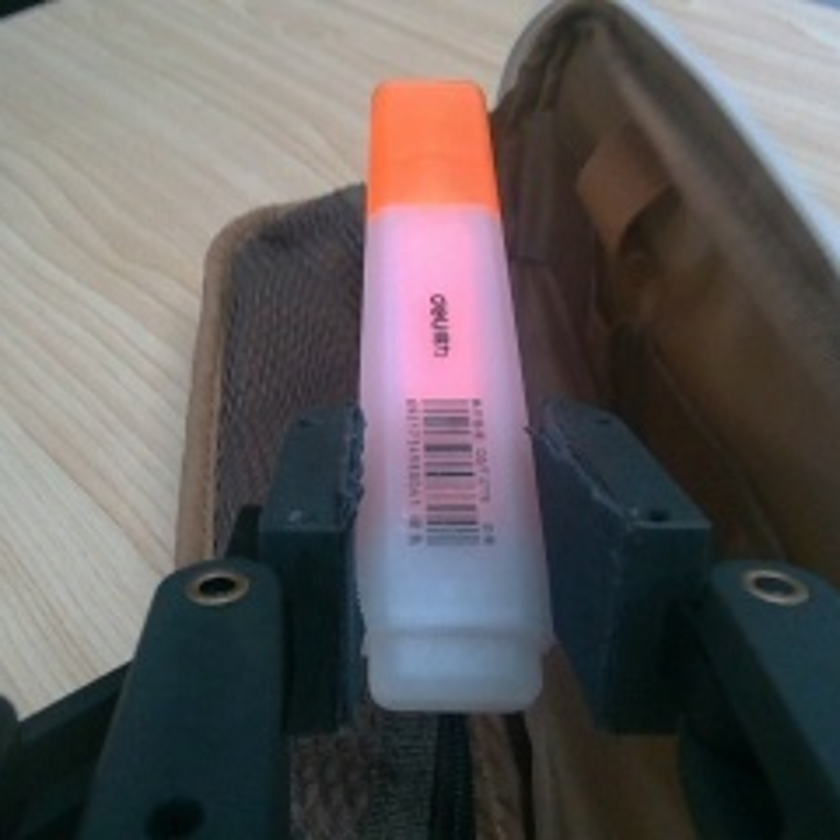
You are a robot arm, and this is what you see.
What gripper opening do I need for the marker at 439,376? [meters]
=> 0.022 m
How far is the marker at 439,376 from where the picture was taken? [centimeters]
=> 9.9 cm
